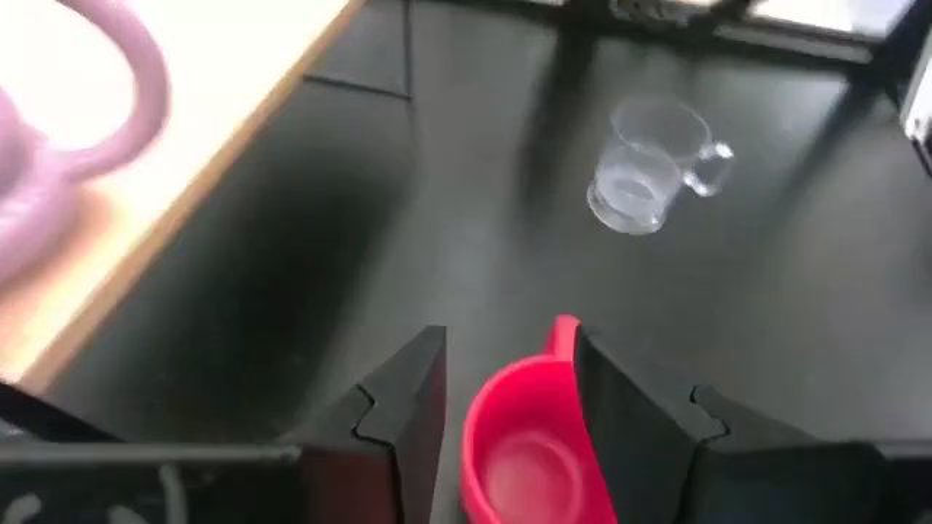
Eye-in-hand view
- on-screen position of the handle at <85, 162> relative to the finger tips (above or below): above
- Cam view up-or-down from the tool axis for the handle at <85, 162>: up
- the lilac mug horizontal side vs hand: left
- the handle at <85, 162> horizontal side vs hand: left
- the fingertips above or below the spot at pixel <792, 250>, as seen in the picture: below
